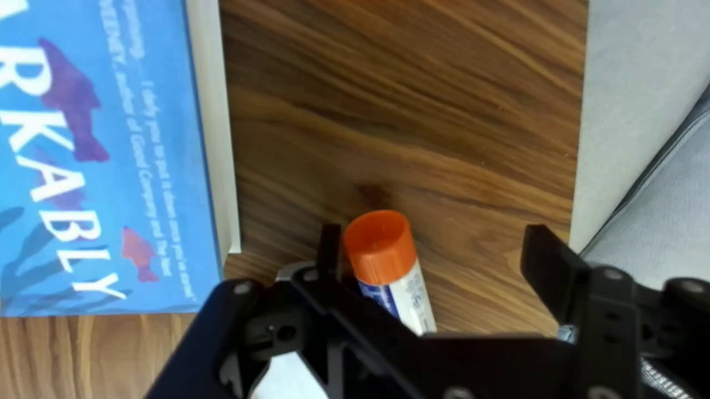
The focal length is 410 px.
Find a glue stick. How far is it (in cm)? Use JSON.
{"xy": [389, 272], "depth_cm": 14.1}
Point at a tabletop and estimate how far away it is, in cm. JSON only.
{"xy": [454, 139], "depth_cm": 14.9}
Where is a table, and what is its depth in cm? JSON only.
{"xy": [444, 110], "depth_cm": 14.2}
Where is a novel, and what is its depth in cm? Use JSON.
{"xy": [110, 167], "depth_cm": 10.7}
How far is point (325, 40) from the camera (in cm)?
12.6
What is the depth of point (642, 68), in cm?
45.8
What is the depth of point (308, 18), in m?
0.123
